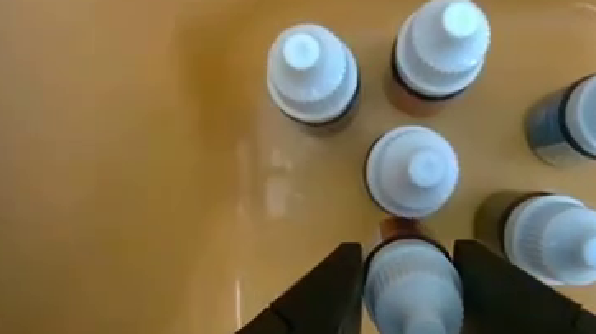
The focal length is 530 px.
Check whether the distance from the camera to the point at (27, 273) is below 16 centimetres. yes
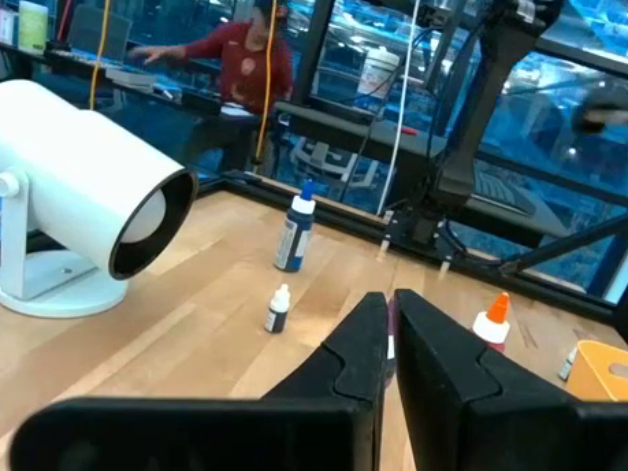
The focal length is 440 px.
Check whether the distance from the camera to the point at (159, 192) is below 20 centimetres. no
